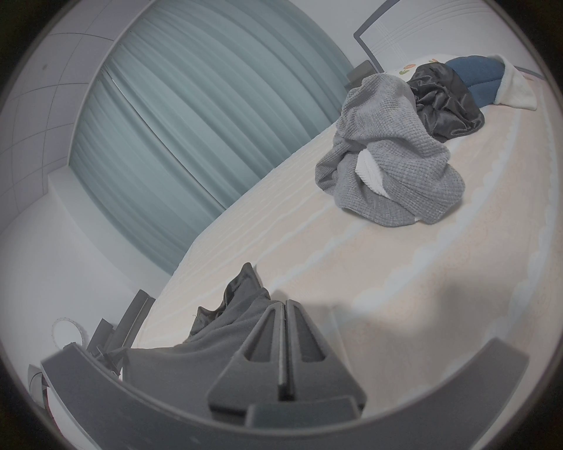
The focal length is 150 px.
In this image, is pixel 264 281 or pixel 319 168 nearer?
pixel 264 281

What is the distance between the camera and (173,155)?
1153mm

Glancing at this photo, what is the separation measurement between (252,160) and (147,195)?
1.28m

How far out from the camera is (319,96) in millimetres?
1012

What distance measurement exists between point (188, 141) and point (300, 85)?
1040 millimetres

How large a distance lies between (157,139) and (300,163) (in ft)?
4.68

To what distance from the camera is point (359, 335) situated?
8.6 cm

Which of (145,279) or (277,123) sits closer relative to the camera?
(277,123)

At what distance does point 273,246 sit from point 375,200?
0.17 m

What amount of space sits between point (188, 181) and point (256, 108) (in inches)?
35.93

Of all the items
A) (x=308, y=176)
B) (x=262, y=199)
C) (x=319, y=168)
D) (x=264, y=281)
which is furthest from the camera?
(x=262, y=199)

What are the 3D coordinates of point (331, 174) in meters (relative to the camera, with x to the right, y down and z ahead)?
(0.087, -0.086, 0.247)

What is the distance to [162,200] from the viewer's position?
1.40 m

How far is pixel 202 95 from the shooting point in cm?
90.4

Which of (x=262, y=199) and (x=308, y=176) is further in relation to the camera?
(x=262, y=199)

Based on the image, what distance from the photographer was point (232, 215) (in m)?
0.77

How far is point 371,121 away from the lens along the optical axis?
0.425ft

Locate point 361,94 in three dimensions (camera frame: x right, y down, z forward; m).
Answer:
(0.100, -0.161, 0.139)

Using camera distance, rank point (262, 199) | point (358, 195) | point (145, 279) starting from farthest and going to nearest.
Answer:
1. point (145, 279)
2. point (262, 199)
3. point (358, 195)

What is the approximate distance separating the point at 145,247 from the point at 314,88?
9.130 ft

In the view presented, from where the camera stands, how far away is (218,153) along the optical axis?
1.17m

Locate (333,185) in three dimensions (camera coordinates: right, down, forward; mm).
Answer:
(87, -65, 238)

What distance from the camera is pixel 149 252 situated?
1810 mm
